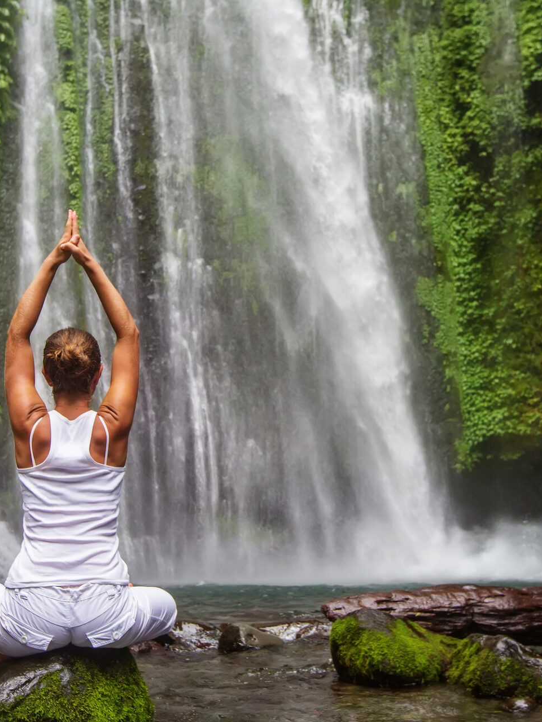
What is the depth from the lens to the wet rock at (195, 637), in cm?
596.1
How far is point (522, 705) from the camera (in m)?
3.85
